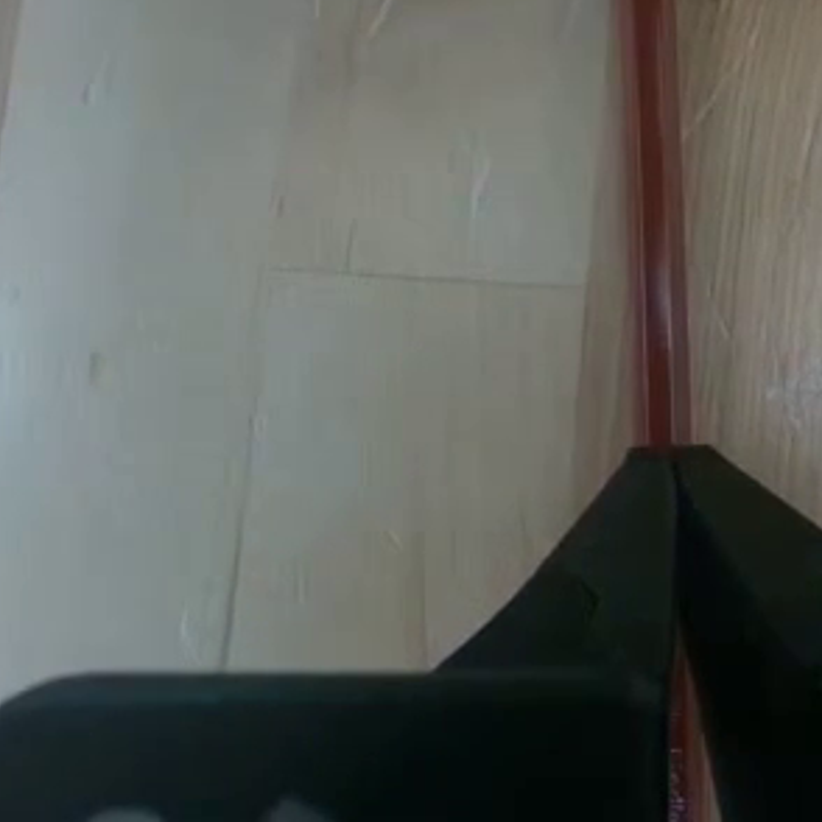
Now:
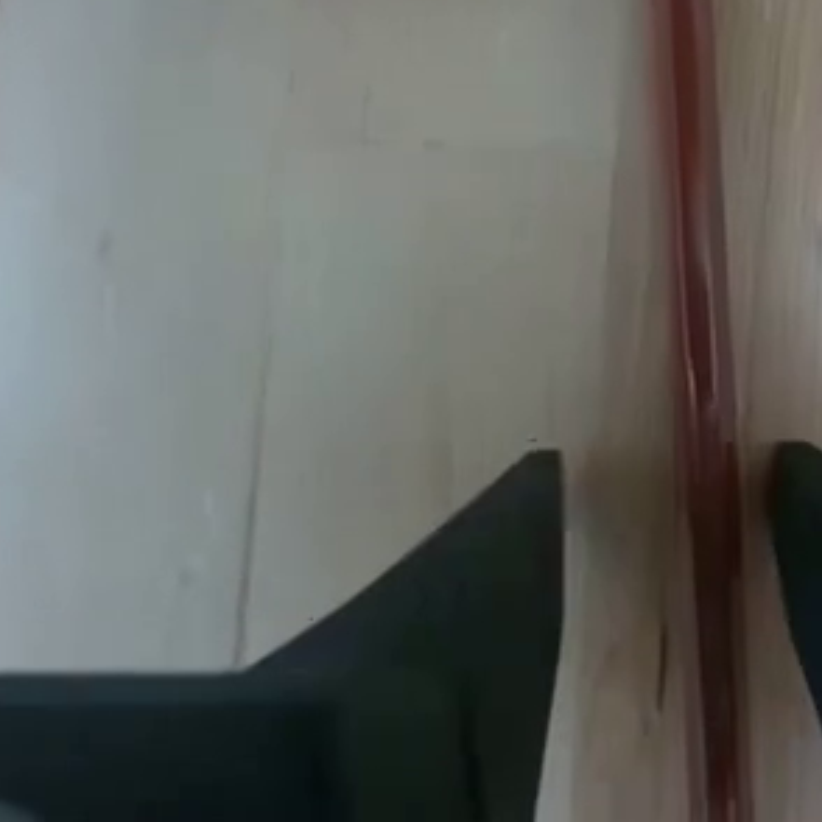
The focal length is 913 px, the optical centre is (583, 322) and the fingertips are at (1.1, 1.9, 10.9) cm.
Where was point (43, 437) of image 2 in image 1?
[23, 556]
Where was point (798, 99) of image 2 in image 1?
[762, 237]
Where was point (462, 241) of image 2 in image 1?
[436, 370]
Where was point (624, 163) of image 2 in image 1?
[595, 298]
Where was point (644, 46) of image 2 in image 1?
[615, 186]
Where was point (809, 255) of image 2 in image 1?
[773, 386]
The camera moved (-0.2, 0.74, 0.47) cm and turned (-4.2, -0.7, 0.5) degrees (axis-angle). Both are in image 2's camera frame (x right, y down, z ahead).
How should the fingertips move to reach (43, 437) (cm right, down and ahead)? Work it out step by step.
Same point in image 1: (23, 556)
Lens distortion: small
With the camera's turn undone = (23, 556) rotated by (4.2, 0.7, -0.5) degrees = (49, 489)
Shift in y = 489 - 437 = 52 px
Pixels from centre = 489 - 322 = 167 px
Depth = (focal length · move down - pixels from centre · move ahead) / shift = (913 · 0.74 - 167 · 0.47) / 52 = (675.62 - 78.49) / 52 = 597.13 / 52 = 11.5 cm
Right of the camera = (x - centre x) · depth / focal length = (43 - 583) · 11.5 / 913 = -6.8 cm
Down from the camera = (y - centre y) · depth / focal length = (437 - 322) · 11.5 / 913 = 1.4 cm
From the fingertips = (right, down, depth) - fingertips = (-6.8, 1.4, 11.5) - (1.1, 1.9, 10.9) = (-7.9, -0.5, 0.6) cm
Would closing now pinch that exact spot? no
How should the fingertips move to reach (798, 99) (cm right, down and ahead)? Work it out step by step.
Same point in image 1: (762, 237)
Lens distortion: small
With the camera's turn undone = (762, 237) rotated by (4.2, 0.7, -0.5) degrees = (774, 167)
Shift in y = 167 - 99 = 68 px
Pixels from centre = 167 - 322 = -155 px
Depth = (focal length · move down - pixels from centre · move ahead) / shift = (913 · 0.74 - (-155) · 0.47) / 68 = (675.62 - (-72.85)) / 68 = 748.47 / 68 = 11.0 cm
Right of the camera = (x - centre x) · depth / focal length = (798 - 583) · 11.0 / 913 = 2.6 cm
Down from the camera = (y - centre y) · depth / focal length = (99 - 322) · 11.0 / 913 = -2.7 cm
From the fingertips = (right, down, depth) - fingertips = (2.6, -2.7, 11.0) - (1.1, 1.9, 10.9) = (1.5, -4.6, 0.1) cm
Would closing now pinch that exact spot? no
